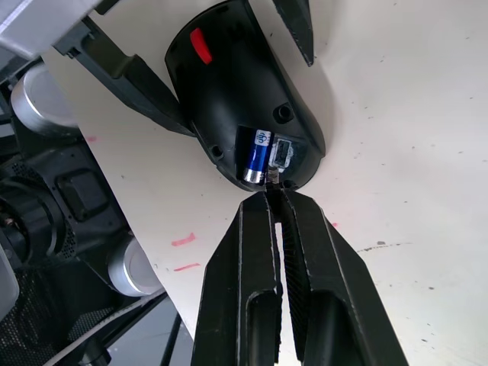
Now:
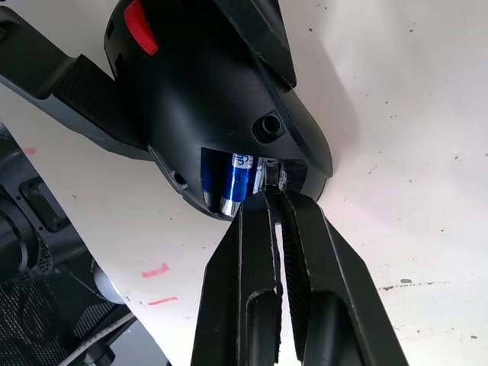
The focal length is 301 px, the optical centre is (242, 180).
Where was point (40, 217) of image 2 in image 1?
[70, 207]
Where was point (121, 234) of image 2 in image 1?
[158, 208]
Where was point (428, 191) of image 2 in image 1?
[395, 172]
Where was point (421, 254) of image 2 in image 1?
[391, 220]
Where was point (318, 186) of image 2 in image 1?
[315, 162]
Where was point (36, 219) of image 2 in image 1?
[67, 209]
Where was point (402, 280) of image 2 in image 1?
[378, 243]
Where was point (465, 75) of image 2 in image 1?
[416, 91]
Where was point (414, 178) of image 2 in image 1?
[385, 162]
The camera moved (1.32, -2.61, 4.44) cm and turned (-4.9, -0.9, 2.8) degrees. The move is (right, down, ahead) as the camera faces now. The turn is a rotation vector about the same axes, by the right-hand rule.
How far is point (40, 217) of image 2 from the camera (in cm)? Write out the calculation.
In image 1: (70, 207)
Lens distortion: small
With the camera's turn undone = (70, 207) rotated by (4.9, 0.9, -2.8) degrees = (78, 189)
Shift in x = 78 − 40 = 38 px
Pixels from centre = 78 − 242 = -164 px
Depth = (focal length × move right − pixels from centre × move ahead) / shift = (301 × 1.32 − (-164) × 4.44) / 38 = (397.32 − (-728.16)) / 38 = 1125.48 / 38 = 29.6 cm
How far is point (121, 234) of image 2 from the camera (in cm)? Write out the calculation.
In image 1: (158, 208)
Lens distortion: small
With the camera's turn undone = (158, 208) rotated by (4.9, 0.9, -2.8) degrees = (164, 186)
Shift in y = 186 − 234 = -48 px
Pixels from centre = 186 − 180 = 6 px
Depth = (focal length × move down − pixels from centre × move ahead) / shift = (301 × (-2.61) − 6 × 4.44) / (-48) = (-785.61 − 26.64) / (-48) = -812.25 / (-48) = 16.9 cm
